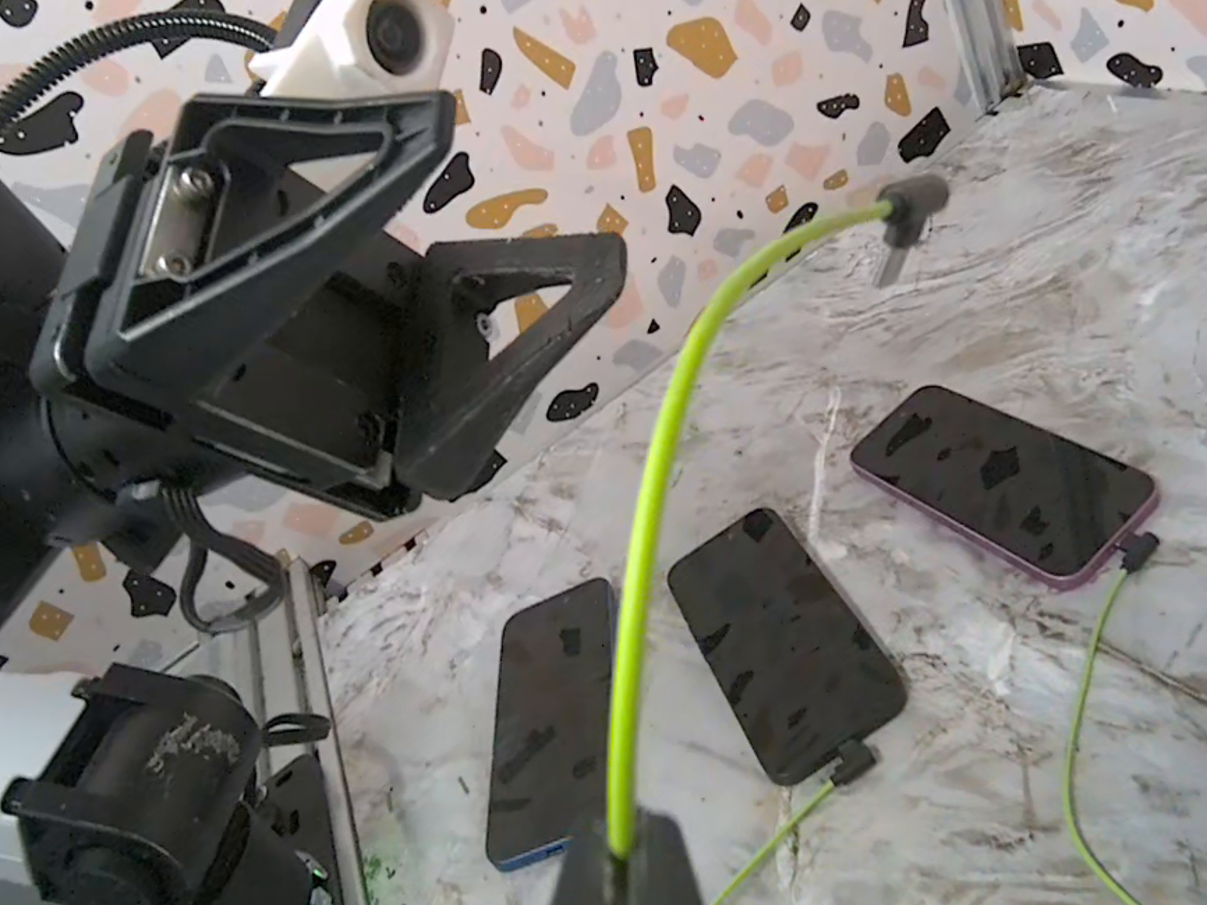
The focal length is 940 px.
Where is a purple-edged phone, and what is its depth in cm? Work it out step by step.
Location: (1030, 494)
Edges: (883, 421), (1121, 540)
Apparent size = sqrt((1121 - 883)**2 + (540 - 421)**2) = 266 px
True size ~ 13.9 cm
Depth = focal length * true size / apparent size = 940 * 13.9 / 266 = 49.1 cm
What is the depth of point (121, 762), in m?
0.38
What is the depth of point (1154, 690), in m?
0.36
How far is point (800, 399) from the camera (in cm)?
60.7
